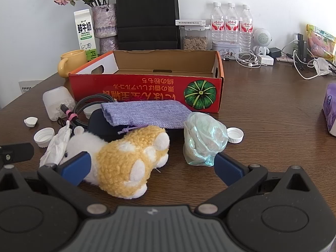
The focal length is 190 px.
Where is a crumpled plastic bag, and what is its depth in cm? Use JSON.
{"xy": [204, 139], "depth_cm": 21.3}
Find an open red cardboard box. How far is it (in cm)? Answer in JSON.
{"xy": [145, 90], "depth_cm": 35.6}
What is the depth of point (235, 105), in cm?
36.5
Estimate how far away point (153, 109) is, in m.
0.298
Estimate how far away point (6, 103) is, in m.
1.391
